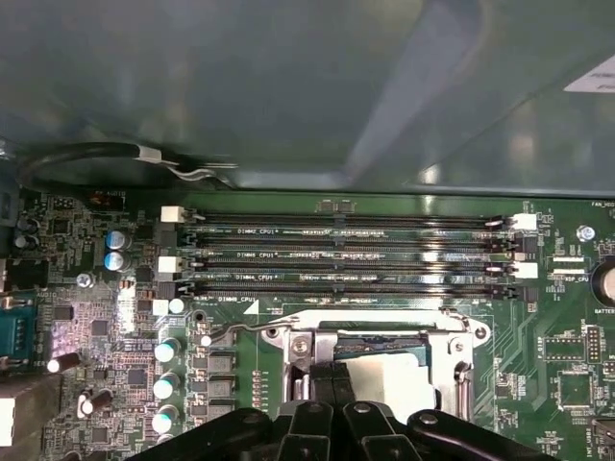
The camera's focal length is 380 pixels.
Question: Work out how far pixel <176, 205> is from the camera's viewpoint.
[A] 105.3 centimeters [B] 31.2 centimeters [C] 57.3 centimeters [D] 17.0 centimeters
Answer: [D]

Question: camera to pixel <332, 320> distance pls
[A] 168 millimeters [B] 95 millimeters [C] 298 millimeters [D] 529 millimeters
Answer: [A]

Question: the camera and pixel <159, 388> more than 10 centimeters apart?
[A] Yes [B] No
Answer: [A]

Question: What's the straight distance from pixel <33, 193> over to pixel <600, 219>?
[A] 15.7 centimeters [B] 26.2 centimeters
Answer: [B]

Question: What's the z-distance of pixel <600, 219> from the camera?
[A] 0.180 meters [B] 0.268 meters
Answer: [A]

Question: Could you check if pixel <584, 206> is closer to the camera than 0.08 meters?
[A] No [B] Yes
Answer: [A]

